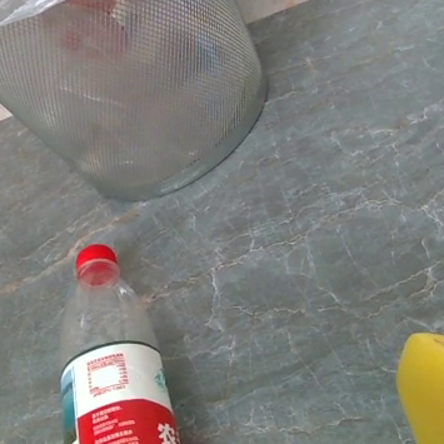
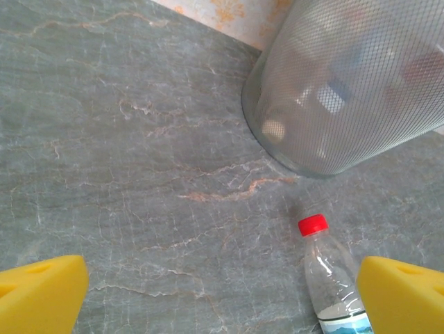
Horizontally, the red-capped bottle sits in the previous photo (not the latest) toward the left.
